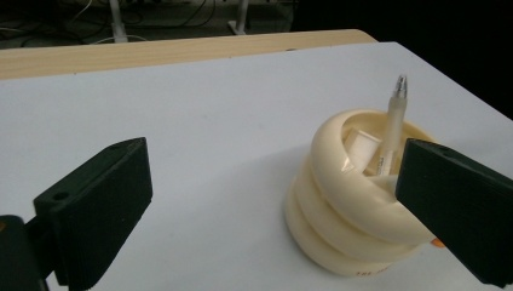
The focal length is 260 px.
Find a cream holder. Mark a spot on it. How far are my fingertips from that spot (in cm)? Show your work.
Where the fingertips would meet: at (280, 150), depth ≈ 11.2 cm
Cream holder: at (357, 232), depth ≈ 16.4 cm
Forward = object depth - fingertip depth = 16.4 - 11.2 = 5.2 cm
Right of the fingertips ≈ 5.3 cm
Down from the fingertips ≈ 5.2 cm
Straight-line distance = √(forward² + right² + down²) = √(5.2² + 5.3² + 5.2²) = 9.1 cm
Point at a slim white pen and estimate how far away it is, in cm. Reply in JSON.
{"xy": [398, 102], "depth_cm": 16.2}
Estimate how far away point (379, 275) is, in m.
0.216
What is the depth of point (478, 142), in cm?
37.2
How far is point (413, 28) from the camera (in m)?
0.846
